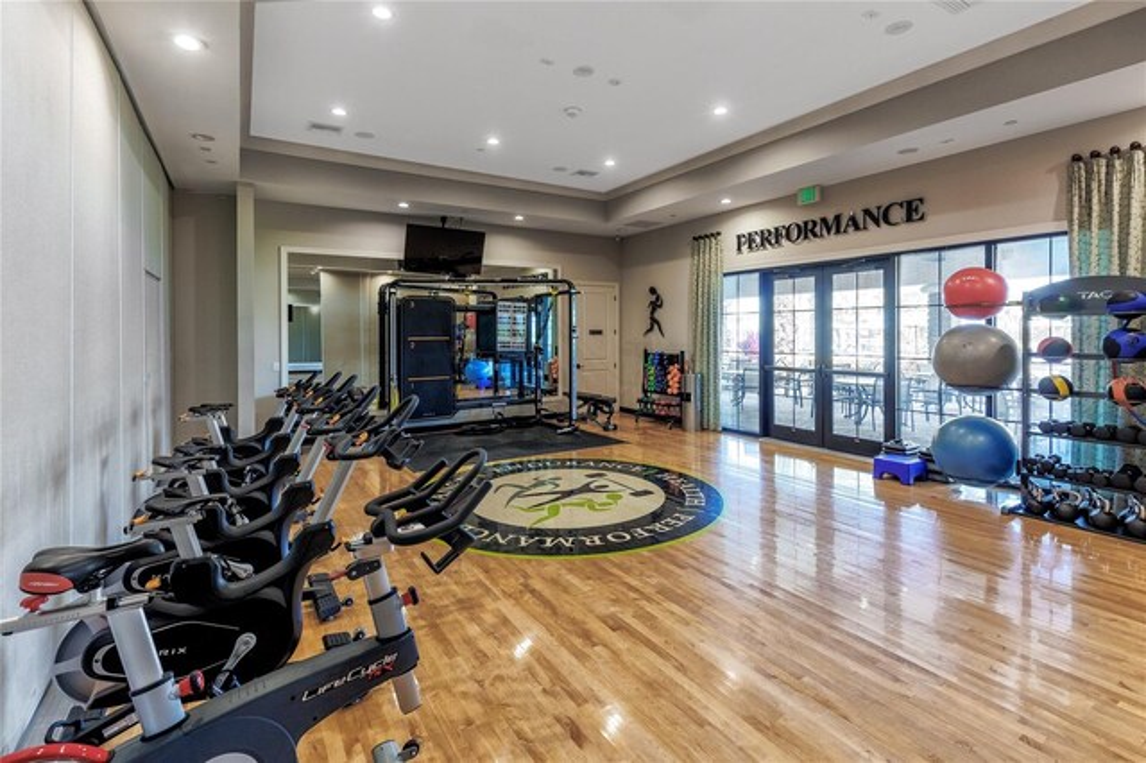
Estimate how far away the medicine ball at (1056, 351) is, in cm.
473.0
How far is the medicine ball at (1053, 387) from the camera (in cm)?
469.9
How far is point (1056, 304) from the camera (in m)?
4.535
